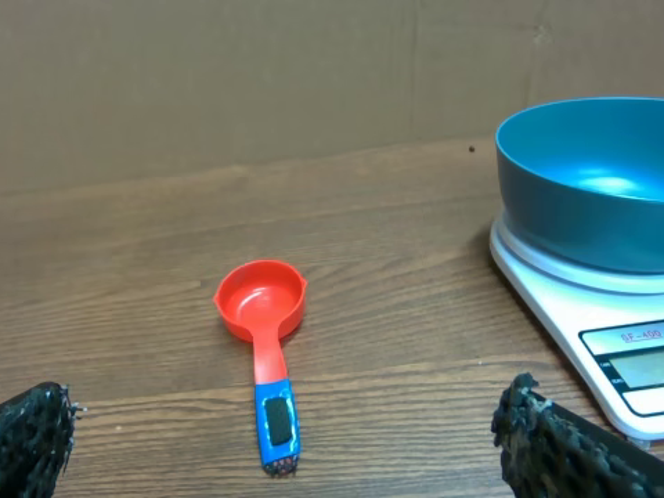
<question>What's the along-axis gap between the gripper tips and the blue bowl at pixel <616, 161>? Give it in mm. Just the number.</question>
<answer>283</answer>
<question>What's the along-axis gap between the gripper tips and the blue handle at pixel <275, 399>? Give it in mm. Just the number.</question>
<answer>124</answer>
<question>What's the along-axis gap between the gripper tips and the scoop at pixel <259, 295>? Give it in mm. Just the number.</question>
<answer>221</answer>
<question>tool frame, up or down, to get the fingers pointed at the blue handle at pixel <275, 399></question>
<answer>down</answer>
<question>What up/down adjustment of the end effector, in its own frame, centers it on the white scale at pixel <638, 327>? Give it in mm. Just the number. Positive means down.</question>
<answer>85</answer>
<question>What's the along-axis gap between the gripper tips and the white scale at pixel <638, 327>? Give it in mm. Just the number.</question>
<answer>147</answer>
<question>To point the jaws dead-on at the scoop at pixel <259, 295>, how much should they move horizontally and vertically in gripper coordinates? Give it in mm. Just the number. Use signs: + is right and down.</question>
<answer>(-24, 109)</answer>
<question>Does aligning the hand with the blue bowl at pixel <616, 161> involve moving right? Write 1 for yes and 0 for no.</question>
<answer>1</answer>
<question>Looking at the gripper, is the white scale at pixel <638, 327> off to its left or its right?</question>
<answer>right</answer>
